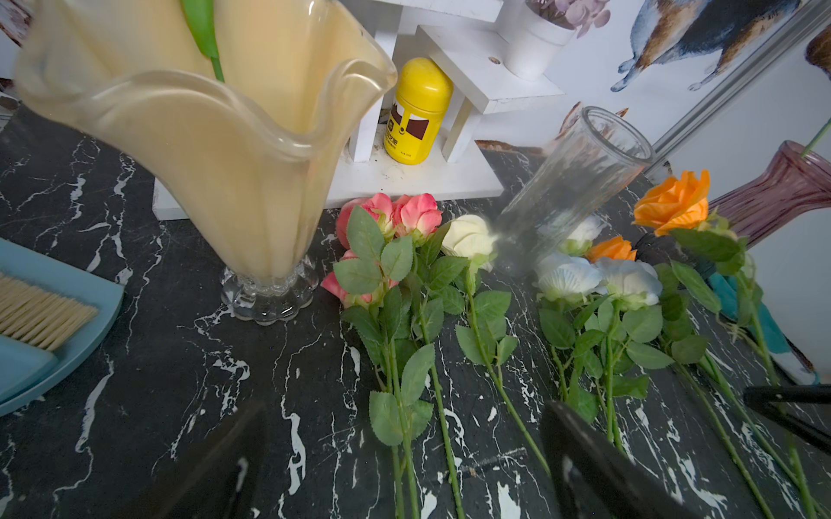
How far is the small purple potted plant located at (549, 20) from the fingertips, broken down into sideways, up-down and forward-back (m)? Right: 0.154 m, then up: 0.156 m, then forward: 0.319 m.
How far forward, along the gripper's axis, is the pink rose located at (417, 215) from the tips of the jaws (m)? 0.270 m.
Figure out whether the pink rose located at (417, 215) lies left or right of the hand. Right.
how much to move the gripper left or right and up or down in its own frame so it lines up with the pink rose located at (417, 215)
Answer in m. Right: 0.012 m, then down: 0.032 m.
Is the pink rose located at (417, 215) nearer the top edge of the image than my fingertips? Yes.
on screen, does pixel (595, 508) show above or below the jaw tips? Below.
